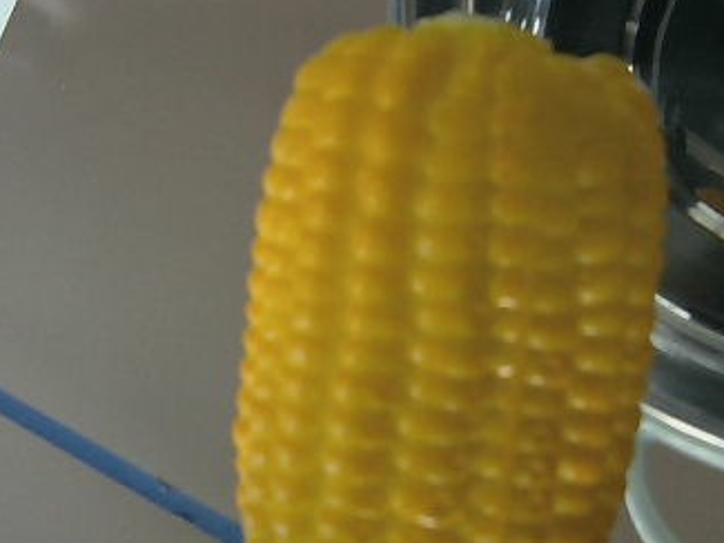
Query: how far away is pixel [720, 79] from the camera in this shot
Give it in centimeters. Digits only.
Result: 34.3
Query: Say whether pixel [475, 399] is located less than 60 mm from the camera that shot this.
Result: No
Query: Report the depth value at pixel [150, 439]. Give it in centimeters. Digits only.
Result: 43.3
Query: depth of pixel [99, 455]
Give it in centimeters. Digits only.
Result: 44.0
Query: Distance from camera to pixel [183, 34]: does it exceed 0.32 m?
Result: Yes
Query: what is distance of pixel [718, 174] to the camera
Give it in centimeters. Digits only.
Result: 34.1
